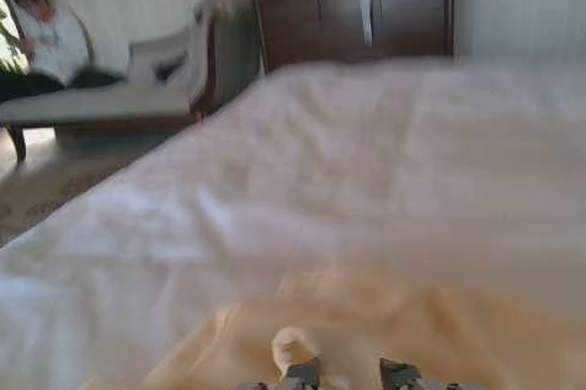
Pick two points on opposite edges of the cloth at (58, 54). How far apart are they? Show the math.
True size: about 47.2 cm
Opposite edges: (50, 21), (66, 84)
Size in pixels = sqrt((66 - 50)^2 + (84 - 21)^2) = 65 px
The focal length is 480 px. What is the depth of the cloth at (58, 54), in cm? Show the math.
Distance = focal length * true size / size in pixels = 480 * 47.2 / 65 = 348.6 cm
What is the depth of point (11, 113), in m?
3.333
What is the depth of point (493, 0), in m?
3.001
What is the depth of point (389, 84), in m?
1.267
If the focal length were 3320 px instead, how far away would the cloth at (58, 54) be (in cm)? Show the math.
Distance = focal length * true size / size in pixels = 3320 * 47.2 / 65 = 2410.8 cm
